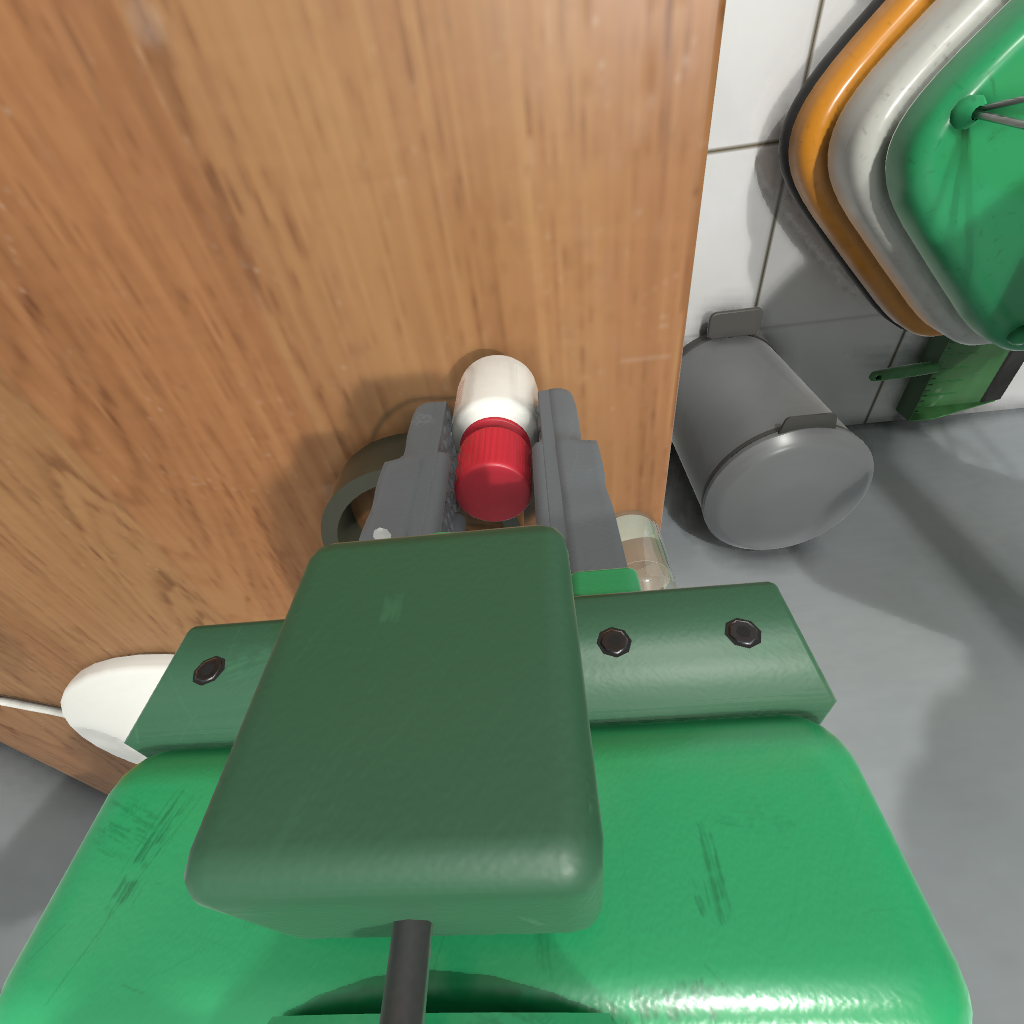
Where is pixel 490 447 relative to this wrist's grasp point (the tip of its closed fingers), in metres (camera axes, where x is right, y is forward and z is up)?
(-0.001, -0.031, -0.009)

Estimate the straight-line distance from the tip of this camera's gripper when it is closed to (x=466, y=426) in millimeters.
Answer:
19

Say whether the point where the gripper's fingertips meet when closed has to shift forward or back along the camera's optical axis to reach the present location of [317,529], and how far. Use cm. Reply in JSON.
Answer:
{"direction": "forward", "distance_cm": 8.9}

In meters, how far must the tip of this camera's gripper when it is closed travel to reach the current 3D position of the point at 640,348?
0.07

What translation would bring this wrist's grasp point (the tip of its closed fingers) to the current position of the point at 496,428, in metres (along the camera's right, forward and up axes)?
(0.000, -0.024, -0.003)

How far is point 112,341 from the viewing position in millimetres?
178

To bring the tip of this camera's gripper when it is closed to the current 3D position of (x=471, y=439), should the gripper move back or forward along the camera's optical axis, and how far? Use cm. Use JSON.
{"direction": "back", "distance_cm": 2.5}

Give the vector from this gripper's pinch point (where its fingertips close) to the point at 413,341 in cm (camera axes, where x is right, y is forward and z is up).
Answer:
(-3.2, 2.3, 3.8)

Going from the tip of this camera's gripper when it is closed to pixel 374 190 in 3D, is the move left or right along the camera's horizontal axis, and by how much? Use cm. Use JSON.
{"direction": "left", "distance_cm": 3.8}

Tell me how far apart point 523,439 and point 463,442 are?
0.055 feet

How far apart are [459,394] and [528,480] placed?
0.145 feet

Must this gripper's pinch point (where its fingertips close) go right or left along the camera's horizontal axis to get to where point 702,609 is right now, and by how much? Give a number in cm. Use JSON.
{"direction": "right", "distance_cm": 3.2}

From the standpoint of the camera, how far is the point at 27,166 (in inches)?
5.61

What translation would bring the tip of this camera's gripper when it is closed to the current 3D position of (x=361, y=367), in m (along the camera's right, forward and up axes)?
(-0.054, 0.029, 0.030)

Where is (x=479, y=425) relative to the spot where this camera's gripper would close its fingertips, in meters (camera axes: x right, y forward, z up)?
(-0.005, -0.020, -0.001)

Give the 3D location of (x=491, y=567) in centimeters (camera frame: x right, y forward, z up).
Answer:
(-0.2, 5.3, -0.6)

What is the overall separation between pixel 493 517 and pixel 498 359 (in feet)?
0.18

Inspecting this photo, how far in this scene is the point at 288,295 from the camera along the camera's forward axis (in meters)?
0.17

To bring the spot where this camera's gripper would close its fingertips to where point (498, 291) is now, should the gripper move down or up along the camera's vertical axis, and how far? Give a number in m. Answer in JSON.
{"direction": "up", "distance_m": 0.051}

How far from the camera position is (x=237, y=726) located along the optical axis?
6.6 centimetres
